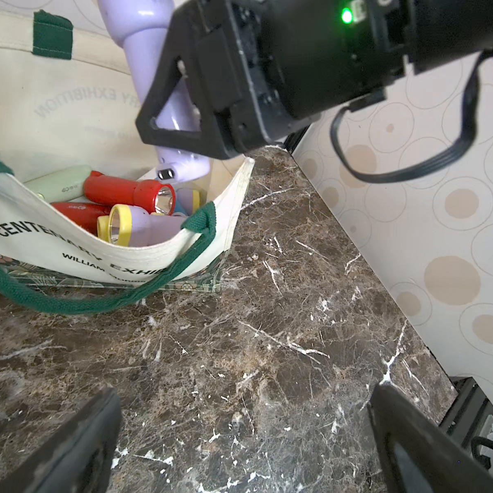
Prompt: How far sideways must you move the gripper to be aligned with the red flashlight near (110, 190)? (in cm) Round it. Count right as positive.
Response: -17

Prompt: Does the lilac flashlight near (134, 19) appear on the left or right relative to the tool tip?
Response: left

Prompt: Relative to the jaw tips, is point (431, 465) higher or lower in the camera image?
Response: lower

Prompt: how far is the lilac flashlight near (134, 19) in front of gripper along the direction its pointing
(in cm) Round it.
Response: 14

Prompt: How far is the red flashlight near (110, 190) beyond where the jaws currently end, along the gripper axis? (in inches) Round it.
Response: 11

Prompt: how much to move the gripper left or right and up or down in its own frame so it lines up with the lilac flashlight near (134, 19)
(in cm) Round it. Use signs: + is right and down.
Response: -6, -13

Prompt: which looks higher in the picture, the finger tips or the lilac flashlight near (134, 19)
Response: the lilac flashlight near (134, 19)

